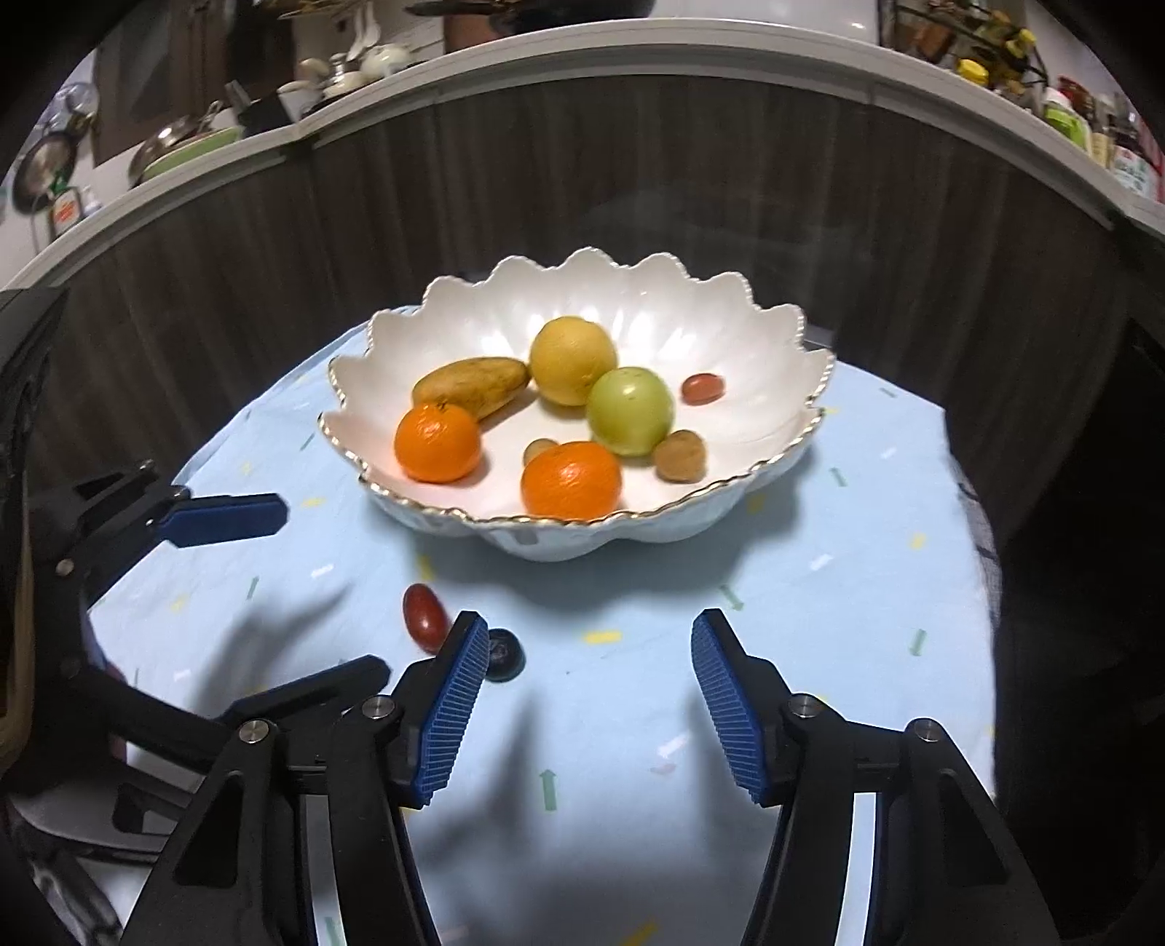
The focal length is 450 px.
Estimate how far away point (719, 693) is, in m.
0.091
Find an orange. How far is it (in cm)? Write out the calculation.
Pixel: (572, 481)
Opposite edges: (521, 481), (621, 481)
Apparent size = 621 - 521 = 100 px
Real size ≈ 4.5 cm
Distance = focal length * real size / apparent size = 450 * 4.5 / 100 = 20.2 cm
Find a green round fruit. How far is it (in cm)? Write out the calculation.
Pixel: (628, 405)
Opposite edges: (630, 367), (630, 456)
Apparent size = 456 - 367 = 89 px
Real size ≈ 4.7 cm
Distance = focal length * real size / apparent size = 450 * 4.7 / 89 = 23.8 cm
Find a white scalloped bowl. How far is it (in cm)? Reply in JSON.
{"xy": [669, 323], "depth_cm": 31.8}
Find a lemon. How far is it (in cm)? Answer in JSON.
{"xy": [572, 353], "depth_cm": 24.7}
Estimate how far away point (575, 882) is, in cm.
11.2
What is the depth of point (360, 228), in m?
0.671
